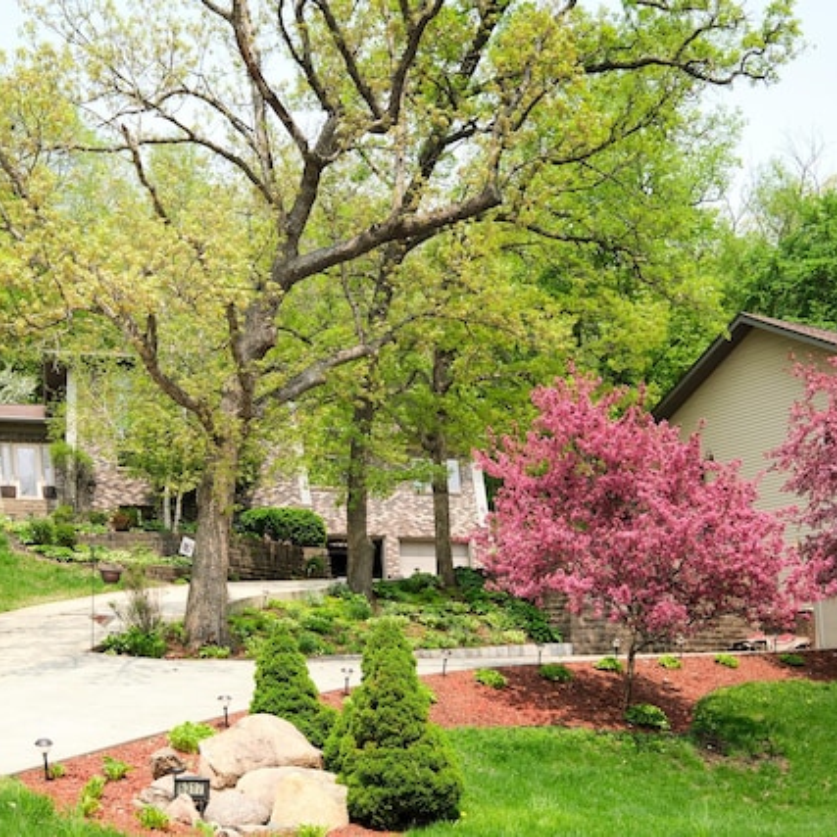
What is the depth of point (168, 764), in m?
9.328
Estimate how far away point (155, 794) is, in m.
8.797
